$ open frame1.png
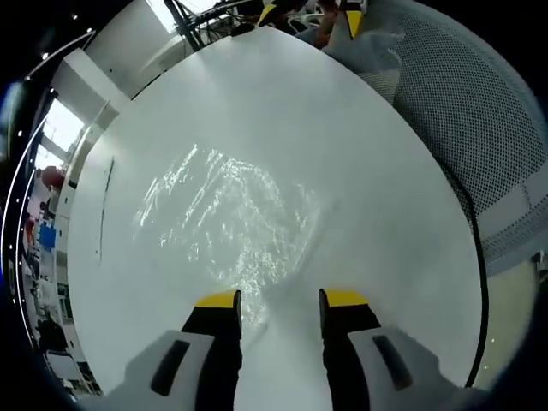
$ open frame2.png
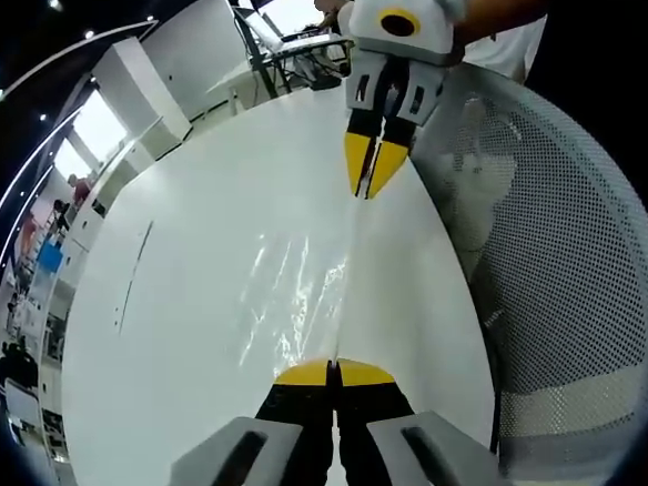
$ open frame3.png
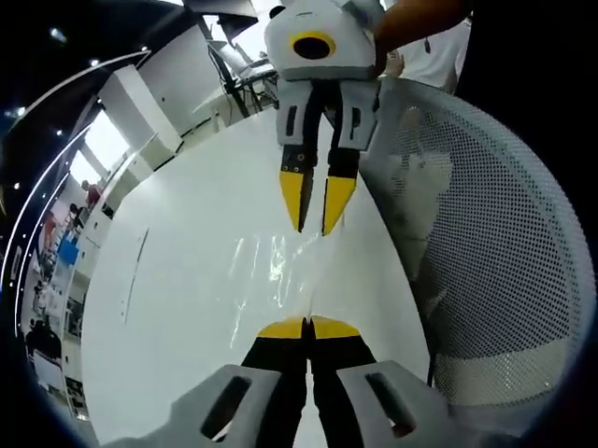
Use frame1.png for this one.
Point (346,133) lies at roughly 7 inches from the camera.
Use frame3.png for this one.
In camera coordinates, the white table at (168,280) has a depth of 13 inches.
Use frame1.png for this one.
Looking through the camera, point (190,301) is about 6 inches away.
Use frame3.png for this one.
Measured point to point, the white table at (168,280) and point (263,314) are 9 inches apart.
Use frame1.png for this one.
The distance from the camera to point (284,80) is 9 inches.
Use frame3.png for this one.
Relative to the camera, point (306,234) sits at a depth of 11 inches.
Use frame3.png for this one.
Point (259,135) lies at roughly 21 inches from the camera.
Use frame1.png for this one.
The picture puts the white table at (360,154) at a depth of 7 inches.
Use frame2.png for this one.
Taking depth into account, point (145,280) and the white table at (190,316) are 7 inches apart.
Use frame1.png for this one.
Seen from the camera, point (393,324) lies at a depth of 4 inches.
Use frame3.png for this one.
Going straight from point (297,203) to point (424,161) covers 7 inches.
